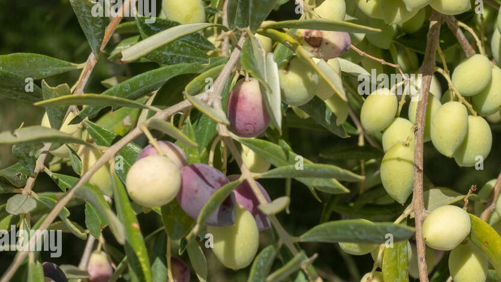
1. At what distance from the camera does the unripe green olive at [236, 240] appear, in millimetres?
378 mm.
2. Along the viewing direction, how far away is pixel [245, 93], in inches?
14.9 in.
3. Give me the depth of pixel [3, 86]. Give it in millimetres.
411 mm.
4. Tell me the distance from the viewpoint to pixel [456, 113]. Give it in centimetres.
41.6 cm.
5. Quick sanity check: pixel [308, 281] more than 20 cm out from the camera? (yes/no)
Yes.
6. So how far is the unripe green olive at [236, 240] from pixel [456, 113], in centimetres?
9.0 cm.
